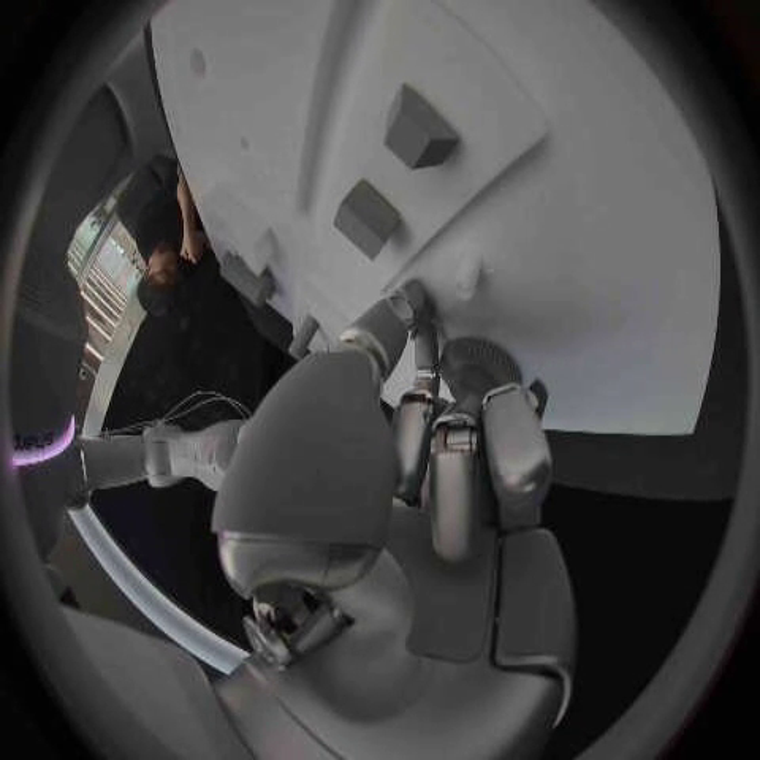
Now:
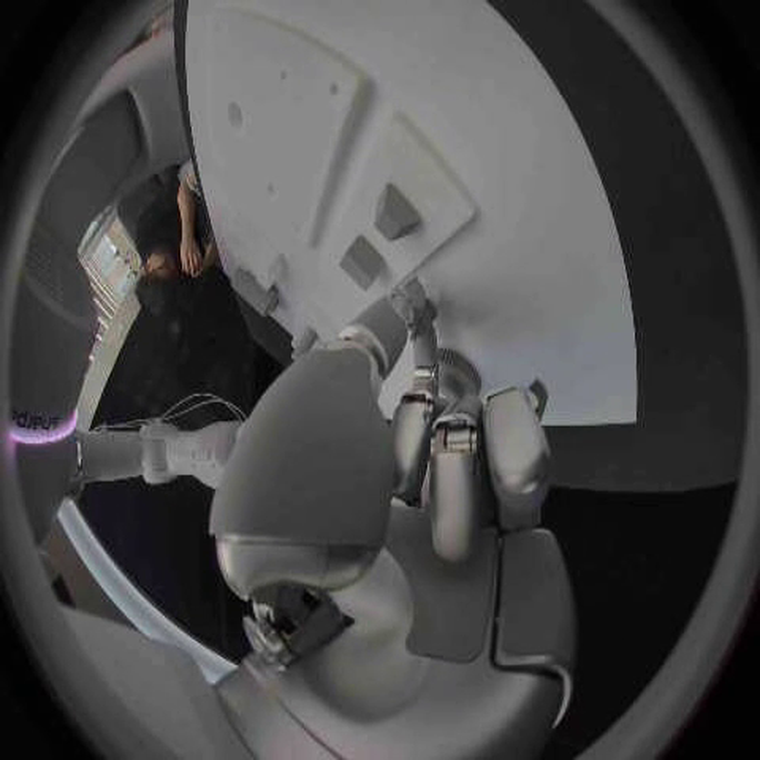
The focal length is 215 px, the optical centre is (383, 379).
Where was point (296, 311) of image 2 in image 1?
[294, 295]
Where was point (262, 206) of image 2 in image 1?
[239, 170]
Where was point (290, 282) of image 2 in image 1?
[283, 261]
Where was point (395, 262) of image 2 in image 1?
[414, 215]
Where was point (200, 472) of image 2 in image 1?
[202, 474]
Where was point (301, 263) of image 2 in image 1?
[293, 236]
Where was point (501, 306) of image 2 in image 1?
[566, 280]
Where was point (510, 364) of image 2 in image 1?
[565, 359]
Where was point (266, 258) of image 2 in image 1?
[253, 235]
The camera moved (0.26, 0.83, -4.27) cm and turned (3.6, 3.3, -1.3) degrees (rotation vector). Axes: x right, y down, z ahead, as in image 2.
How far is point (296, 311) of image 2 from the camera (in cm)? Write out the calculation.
Match in image 1: (294, 295)
Lens distortion: too large to triangulate
Depth ~ 27.0 cm
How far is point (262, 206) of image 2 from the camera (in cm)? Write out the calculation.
Match in image 1: (239, 170)
Lens distortion: too large to triangulate
Depth ~ 14.4 cm
